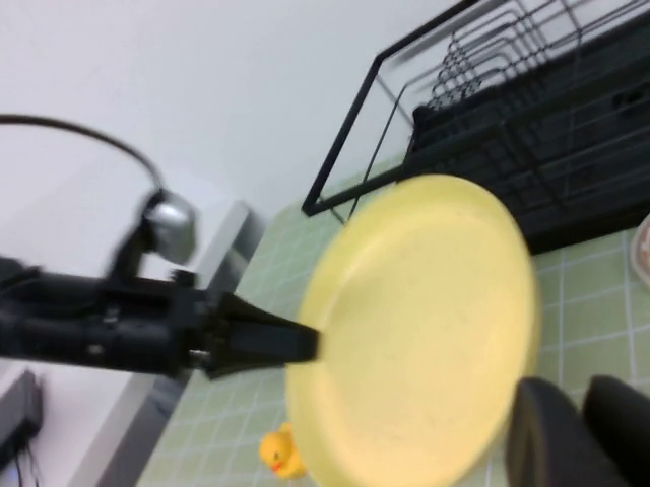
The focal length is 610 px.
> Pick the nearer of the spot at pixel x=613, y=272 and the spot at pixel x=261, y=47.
Going with the spot at pixel x=613, y=272.
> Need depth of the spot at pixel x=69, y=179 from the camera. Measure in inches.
45.3 inches from the camera.
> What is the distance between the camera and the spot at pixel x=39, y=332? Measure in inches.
Maybe 13.8 inches.
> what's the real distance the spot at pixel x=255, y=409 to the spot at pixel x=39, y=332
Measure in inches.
Somewhere around 12.5 inches.
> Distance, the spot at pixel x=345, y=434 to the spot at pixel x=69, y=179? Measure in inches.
I'd say 36.8 inches.
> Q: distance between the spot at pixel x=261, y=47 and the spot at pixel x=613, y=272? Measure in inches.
21.8 inches or so.
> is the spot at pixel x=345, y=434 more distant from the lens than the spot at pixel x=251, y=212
No.
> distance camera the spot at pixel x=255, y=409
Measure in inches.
24.9 inches, roughly.
